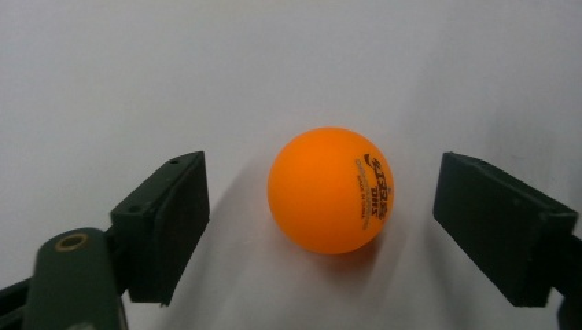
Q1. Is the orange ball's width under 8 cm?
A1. Yes.

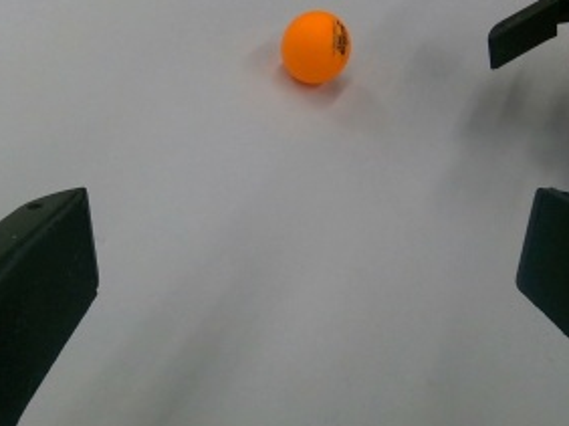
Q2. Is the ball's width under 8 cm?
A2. Yes.

